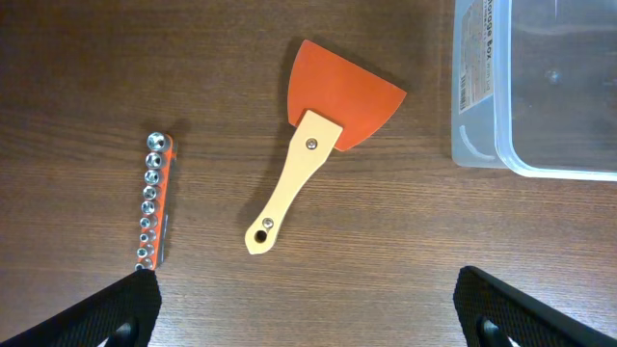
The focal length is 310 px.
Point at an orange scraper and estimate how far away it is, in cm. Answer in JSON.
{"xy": [343, 101], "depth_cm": 26.4}
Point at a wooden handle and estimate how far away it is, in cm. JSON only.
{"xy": [318, 133], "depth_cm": 26.1}
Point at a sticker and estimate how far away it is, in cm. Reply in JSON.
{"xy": [474, 72], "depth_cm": 21.5}
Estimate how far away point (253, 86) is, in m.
0.281
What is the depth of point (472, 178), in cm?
27.0
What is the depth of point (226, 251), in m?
0.277
